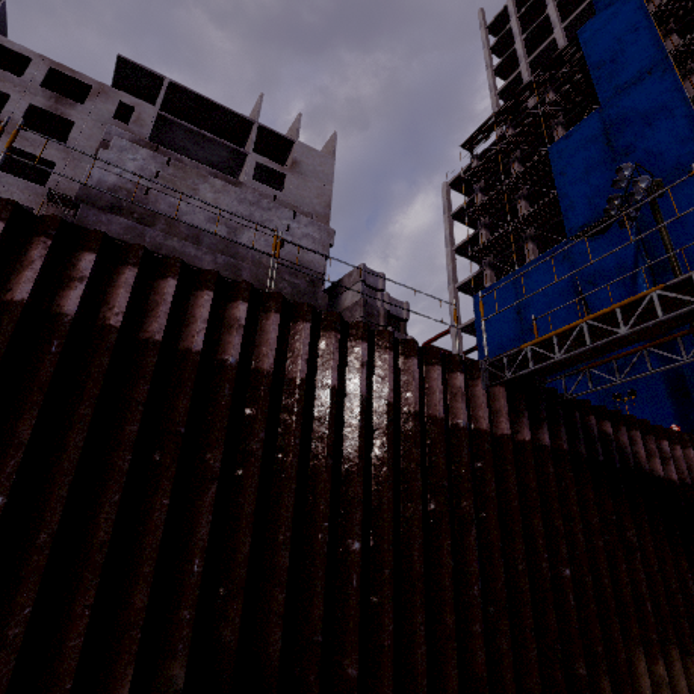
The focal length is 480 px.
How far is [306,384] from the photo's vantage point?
6.77 m

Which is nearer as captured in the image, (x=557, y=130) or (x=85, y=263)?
(x=85, y=263)

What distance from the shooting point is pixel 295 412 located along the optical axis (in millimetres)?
6505

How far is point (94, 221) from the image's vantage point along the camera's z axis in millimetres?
6570

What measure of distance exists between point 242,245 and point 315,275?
1329 mm

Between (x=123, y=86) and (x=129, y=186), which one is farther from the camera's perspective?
(x=123, y=86)

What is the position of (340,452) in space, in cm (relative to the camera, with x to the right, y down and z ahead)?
(-11, 146, 683)

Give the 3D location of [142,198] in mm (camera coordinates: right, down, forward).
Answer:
(-3147, -2280, 7166)

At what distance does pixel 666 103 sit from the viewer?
26621 millimetres

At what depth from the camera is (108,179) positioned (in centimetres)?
697

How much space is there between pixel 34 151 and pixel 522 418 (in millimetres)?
34612

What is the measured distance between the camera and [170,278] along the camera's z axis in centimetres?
619

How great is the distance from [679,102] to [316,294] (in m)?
28.1

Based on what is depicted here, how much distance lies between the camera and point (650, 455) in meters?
10.8

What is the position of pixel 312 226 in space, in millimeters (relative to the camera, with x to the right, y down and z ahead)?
(-669, -2265, 8872)

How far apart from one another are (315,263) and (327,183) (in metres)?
37.7

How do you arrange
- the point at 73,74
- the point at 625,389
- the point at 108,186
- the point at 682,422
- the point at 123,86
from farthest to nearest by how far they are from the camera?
1. the point at 123,86
2. the point at 73,74
3. the point at 625,389
4. the point at 682,422
5. the point at 108,186

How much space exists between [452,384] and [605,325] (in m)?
2.51

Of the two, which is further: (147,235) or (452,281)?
(452,281)

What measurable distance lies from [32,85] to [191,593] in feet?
129

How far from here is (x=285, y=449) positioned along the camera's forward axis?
6.30m

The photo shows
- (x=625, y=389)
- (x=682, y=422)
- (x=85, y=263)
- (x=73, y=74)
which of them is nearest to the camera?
(x=85, y=263)

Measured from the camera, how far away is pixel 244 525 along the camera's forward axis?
564 centimetres
